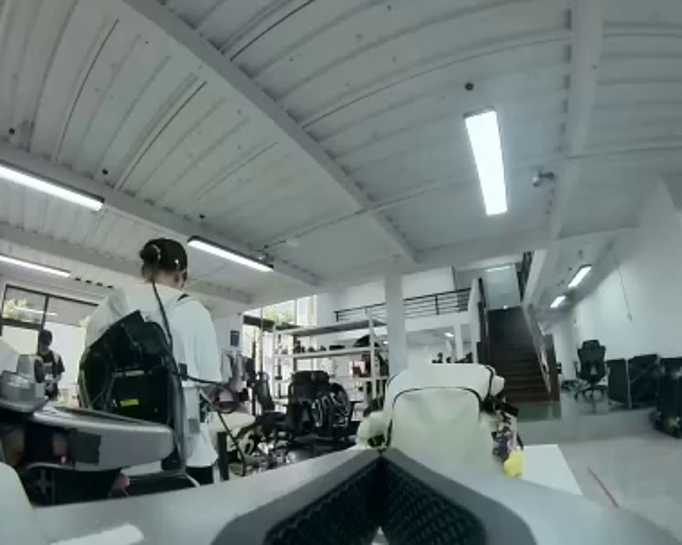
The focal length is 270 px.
does point <461, 238> sit closer to the lens than point <375, 69> does
Answer: No
Which is at a greater distance from the camera, point <510, 227> or point <618, 461>?
Answer: point <510, 227>
What's the camera's distance to point <224, 319>? Report lengths in m. Number only.
Answer: 5.41
need distance point <218, 108> to point <461, 238>
Report lengths in m. Number only.
Answer: 3.20
Estimate the real-world distance between point <621, 434> and point <618, 461>. Report lengths in m. Number only.
Answer: 0.82
